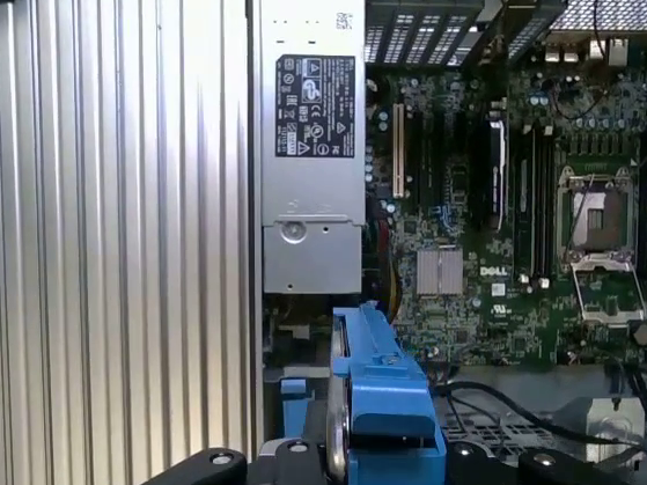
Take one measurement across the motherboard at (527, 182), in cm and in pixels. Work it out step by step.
Physical size ≈ 28.9 cm
Endpoints: (523, 363), (531, 60)
Size in the image = sqrt((531 - 523)^2 + (363 - 60)^2) = 303 px
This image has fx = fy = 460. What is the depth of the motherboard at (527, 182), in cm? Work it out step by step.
Depth = focal length * physical size / size in the image = 460 * 28.9 / 303 = 43.9 cm
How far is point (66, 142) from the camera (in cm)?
43.9
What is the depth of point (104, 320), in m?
0.451
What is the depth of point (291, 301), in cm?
34.8
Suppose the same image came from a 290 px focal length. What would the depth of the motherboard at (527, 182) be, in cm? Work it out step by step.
Depth = focal length * physical size / size in the image = 290 * 28.9 / 303 = 27.7 cm
